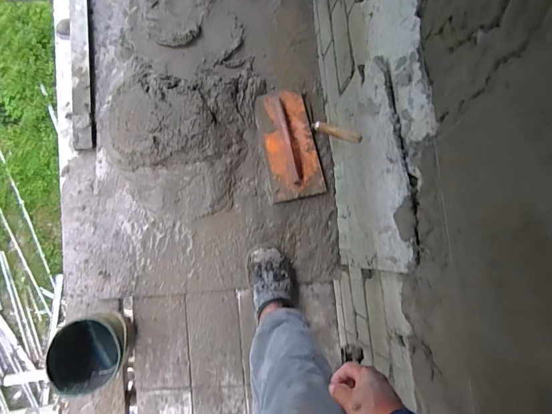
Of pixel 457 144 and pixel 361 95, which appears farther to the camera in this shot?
pixel 361 95

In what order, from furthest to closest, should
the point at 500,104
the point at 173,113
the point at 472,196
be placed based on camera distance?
the point at 173,113 → the point at 472,196 → the point at 500,104

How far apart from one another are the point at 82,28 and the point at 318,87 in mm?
762

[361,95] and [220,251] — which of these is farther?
[361,95]

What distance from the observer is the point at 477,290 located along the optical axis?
2.654 ft

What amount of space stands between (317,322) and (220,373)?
1.067 feet

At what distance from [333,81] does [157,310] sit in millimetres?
1467

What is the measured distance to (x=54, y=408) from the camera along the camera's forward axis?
3.596ft

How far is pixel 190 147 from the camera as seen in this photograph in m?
1.09

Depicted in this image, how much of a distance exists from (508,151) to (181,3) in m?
1.07

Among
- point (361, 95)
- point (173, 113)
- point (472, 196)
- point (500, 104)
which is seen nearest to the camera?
point (500, 104)

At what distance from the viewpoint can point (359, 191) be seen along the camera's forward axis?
1622 millimetres

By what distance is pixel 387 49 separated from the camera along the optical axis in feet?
4.05

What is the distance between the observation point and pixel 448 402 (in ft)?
3.20

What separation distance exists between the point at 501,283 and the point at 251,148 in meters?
0.76

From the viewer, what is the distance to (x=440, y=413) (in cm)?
103.8

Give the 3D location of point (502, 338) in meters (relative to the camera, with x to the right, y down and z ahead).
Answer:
(0.448, 0.260, 0.743)

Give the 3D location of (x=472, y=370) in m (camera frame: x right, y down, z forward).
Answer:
(0.451, 0.375, 0.863)

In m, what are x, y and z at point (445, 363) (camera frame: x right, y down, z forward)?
(0.439, 0.406, 0.973)

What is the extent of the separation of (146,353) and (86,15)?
1064mm

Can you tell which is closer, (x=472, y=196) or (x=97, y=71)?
(x=472, y=196)

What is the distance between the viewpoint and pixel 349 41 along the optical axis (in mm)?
1655

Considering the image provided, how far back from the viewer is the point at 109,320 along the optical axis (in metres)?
0.92
